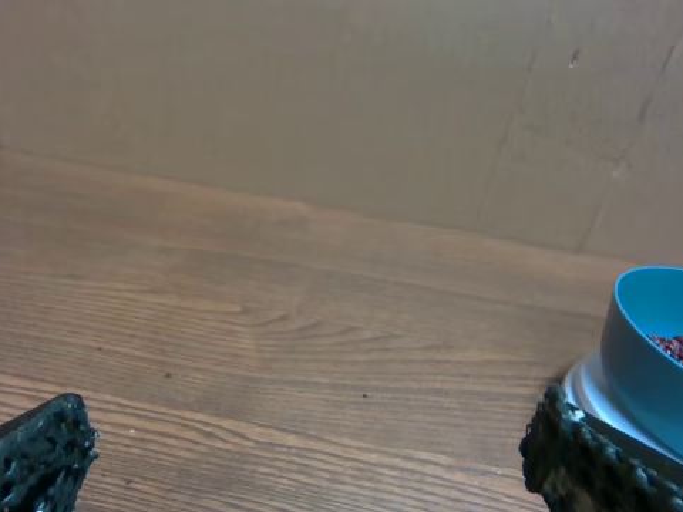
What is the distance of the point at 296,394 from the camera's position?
32.1 cm

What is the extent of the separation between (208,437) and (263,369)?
70 mm

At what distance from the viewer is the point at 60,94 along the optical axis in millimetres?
581

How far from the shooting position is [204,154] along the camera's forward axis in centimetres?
60.7

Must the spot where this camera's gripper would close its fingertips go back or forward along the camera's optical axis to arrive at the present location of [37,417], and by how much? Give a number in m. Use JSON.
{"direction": "back", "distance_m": 0.018}

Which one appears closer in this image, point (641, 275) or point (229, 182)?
point (641, 275)

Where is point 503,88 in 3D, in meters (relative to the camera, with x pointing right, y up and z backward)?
(0.189, 0.196, -0.550)

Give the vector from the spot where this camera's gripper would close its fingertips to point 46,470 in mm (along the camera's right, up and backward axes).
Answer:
(-47, -4, 16)

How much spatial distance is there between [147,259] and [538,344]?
1.223 ft

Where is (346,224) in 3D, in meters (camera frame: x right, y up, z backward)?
(0.006, 0.040, -0.584)

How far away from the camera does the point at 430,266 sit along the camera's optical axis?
520 millimetres

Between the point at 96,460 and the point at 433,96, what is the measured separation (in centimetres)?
49.9

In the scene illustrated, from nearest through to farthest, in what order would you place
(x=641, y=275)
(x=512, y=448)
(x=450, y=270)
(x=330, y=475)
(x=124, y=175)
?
(x=330, y=475), (x=512, y=448), (x=641, y=275), (x=450, y=270), (x=124, y=175)

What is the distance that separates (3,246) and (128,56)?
0.280 metres

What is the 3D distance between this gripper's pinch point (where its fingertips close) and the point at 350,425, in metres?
0.225

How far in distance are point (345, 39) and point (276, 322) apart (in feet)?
1.129

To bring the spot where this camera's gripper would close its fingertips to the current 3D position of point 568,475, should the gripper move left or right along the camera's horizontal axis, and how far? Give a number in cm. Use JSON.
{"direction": "right", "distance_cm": 4.8}

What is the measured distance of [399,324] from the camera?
0.415 meters

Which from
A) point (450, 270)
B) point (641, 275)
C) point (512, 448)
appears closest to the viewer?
point (512, 448)

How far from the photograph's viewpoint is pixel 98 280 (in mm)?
396

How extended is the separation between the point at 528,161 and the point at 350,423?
1.402 feet

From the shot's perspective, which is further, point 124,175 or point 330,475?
point 124,175

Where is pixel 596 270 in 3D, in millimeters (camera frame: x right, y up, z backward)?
(313, -18, -579)

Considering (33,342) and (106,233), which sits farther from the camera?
(106,233)

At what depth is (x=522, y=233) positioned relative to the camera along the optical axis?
633 mm

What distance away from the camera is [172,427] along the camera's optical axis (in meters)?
0.280

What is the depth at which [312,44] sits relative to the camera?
0.538m
